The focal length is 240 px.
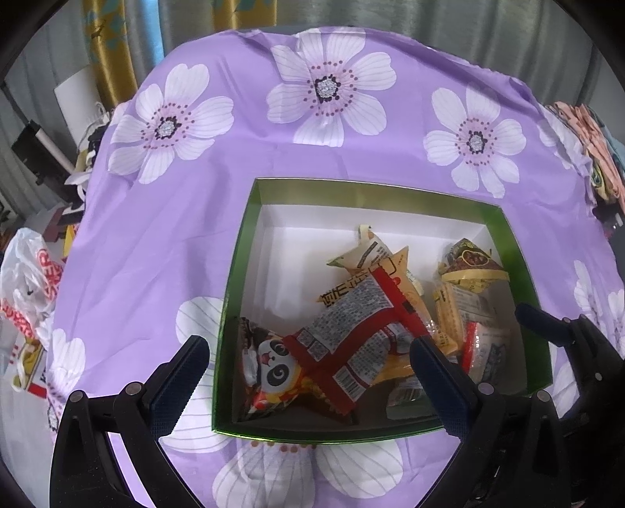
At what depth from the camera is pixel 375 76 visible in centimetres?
29.7

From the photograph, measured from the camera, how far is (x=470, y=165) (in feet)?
1.157

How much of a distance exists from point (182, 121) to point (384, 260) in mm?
418

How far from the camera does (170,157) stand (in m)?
0.319

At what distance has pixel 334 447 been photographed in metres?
0.158

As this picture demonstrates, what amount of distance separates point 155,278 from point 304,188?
179mm

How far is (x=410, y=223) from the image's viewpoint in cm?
24.6

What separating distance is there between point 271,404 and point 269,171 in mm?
283

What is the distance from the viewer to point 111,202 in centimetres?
26.2

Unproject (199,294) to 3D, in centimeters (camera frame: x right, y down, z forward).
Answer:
(-10.5, 2.6, 21.1)

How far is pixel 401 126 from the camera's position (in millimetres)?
351

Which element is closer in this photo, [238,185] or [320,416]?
[320,416]

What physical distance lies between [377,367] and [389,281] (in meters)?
0.059

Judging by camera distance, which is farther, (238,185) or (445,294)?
(238,185)

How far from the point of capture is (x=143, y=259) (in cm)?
22.8

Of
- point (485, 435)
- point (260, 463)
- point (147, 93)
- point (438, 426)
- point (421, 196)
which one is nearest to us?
point (485, 435)

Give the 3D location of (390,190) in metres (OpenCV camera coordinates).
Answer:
(0.075, -0.071, 0.209)
